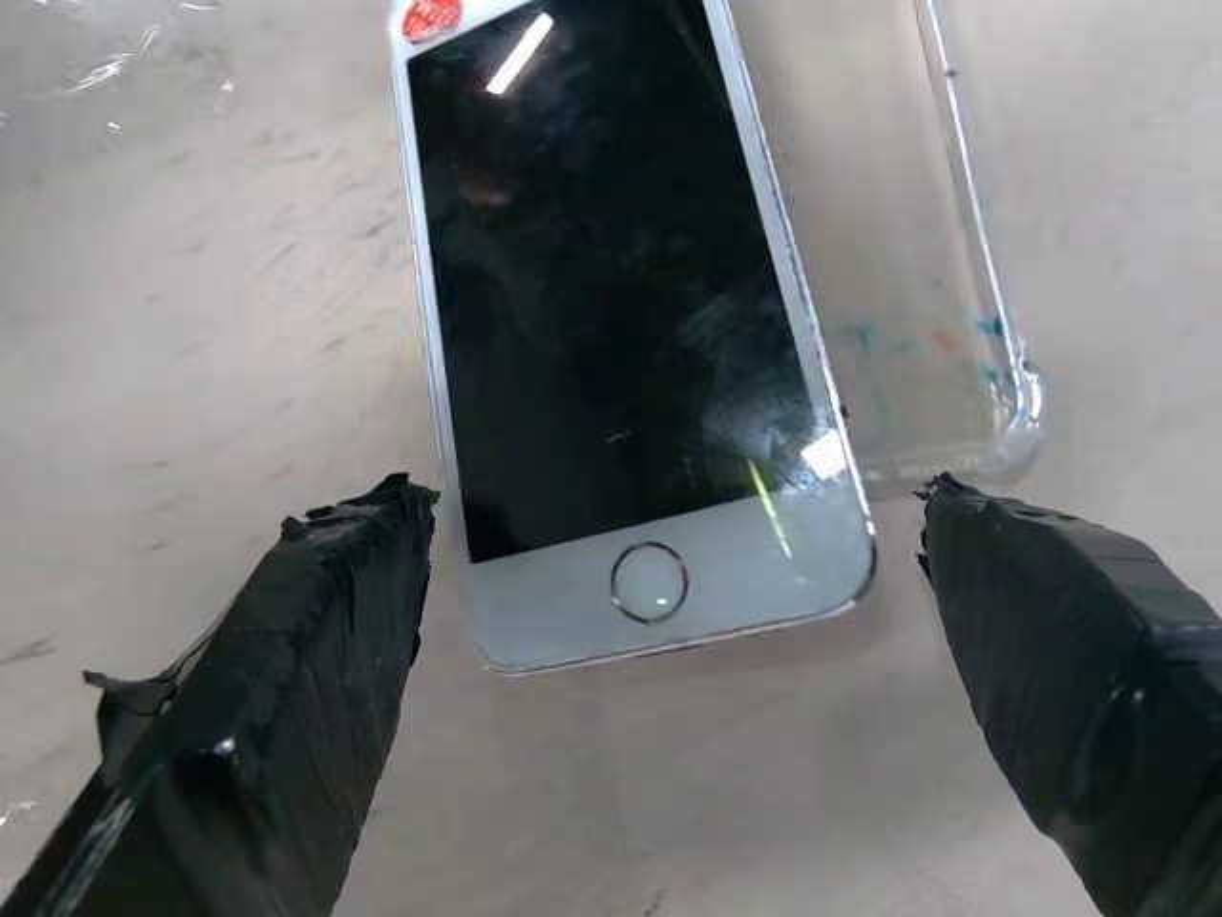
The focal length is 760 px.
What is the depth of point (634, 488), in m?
0.098
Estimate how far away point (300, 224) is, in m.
0.130
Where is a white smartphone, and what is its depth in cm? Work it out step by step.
Pixel: (611, 308)
Endpoints: (426, 343), (804, 278)
Span in pixels = √((804 - 426)² + (343 - 278)²) = 384 px
True span ≈ 5.5 cm
Depth = focal length · true span / span in pixels = 760 · 5.5 / 384 = 10.9 cm
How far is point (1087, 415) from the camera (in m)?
0.109
